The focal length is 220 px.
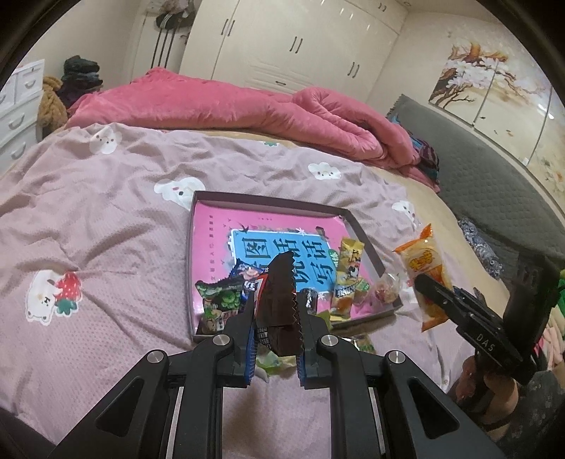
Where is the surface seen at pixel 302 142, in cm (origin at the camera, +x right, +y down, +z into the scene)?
(9.1, -37.9, 76.5)

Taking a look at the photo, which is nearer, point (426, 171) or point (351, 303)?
point (351, 303)

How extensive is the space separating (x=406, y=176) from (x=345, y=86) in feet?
6.177

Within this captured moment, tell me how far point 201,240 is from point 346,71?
2917 millimetres

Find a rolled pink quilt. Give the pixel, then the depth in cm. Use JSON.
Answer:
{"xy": [247, 109], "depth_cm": 62.7}

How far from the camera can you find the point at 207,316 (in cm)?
19.3

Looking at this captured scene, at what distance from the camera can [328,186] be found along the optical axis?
1.588ft

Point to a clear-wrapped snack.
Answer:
(386, 293)

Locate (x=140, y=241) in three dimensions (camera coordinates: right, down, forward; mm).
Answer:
(-184, 0, 251)

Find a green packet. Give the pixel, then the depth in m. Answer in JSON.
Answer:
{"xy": [221, 300], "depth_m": 0.201}

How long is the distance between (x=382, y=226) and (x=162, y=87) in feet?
3.018

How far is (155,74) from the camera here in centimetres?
84.9

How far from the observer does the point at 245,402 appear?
0.557 ft

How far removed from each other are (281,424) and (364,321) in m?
0.177

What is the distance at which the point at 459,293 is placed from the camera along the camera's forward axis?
171mm

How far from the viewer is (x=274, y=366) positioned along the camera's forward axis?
0.650 ft

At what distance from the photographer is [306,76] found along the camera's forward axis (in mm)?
2054

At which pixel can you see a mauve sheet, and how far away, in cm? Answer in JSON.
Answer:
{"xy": [117, 219], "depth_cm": 24.4}

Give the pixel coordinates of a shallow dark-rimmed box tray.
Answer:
[367, 240]

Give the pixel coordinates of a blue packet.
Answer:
(244, 273)

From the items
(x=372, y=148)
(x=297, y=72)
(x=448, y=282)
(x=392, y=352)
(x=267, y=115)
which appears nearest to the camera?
(x=392, y=352)

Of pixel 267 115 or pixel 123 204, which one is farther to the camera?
pixel 267 115

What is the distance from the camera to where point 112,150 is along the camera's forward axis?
0.346 metres
